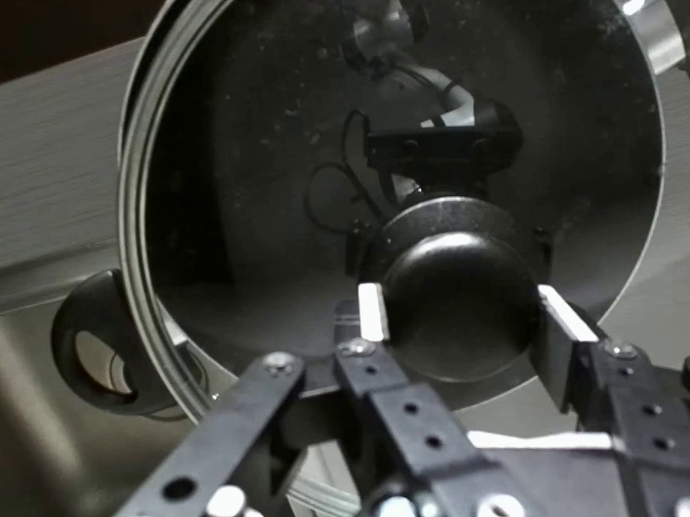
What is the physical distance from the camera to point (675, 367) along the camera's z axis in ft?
1.257

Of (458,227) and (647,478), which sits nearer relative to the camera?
(647,478)

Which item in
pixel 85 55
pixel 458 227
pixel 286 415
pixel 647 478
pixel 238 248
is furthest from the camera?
pixel 85 55

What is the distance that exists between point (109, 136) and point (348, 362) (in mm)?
292

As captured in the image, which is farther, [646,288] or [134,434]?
[134,434]

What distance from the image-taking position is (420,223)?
0.520 ft

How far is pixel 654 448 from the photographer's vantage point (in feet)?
0.280

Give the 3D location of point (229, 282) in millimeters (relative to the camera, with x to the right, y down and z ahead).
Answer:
(-49, 10, 224)

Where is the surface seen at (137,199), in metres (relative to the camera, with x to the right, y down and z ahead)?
(-0.077, -0.022, 0.199)

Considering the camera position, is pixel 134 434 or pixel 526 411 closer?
pixel 526 411

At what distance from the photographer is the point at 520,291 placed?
14.9 cm

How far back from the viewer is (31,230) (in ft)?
1.235

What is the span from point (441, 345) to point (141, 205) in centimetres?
12.4

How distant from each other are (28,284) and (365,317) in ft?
1.130

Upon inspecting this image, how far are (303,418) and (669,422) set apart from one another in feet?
0.232

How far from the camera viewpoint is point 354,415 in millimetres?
118

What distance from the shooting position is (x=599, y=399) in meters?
0.106

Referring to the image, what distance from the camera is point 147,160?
19.5 cm

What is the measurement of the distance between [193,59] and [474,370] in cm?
14.2

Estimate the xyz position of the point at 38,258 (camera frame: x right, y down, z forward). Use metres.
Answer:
(-0.220, 0.000, 0.384)

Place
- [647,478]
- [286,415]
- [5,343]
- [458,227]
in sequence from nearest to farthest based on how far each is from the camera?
1. [647,478]
2. [286,415]
3. [458,227]
4. [5,343]

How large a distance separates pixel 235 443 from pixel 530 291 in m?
0.094

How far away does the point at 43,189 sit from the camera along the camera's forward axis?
0.365 metres
